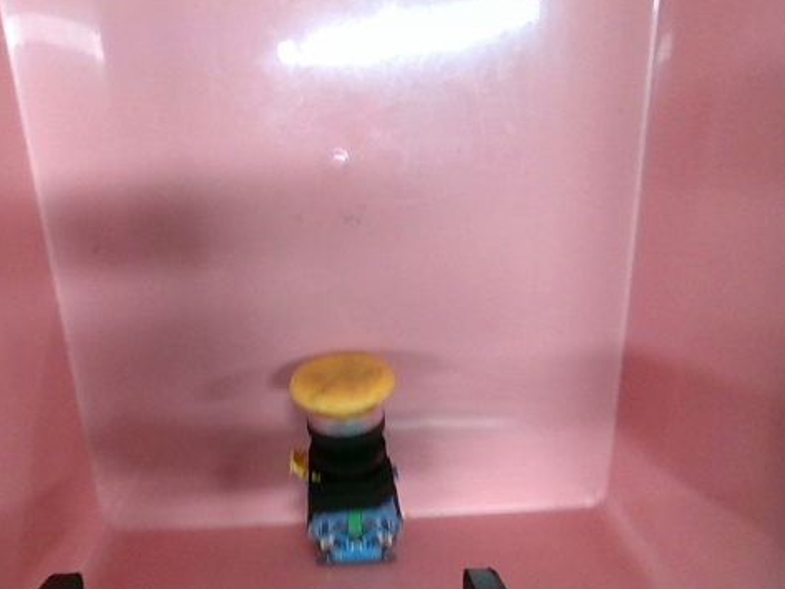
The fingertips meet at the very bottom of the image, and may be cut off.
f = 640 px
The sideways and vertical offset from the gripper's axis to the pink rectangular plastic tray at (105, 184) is 6.4 centimeters left and 11.0 centimeters up.
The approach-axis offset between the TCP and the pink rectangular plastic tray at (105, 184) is 7.8 centimeters.
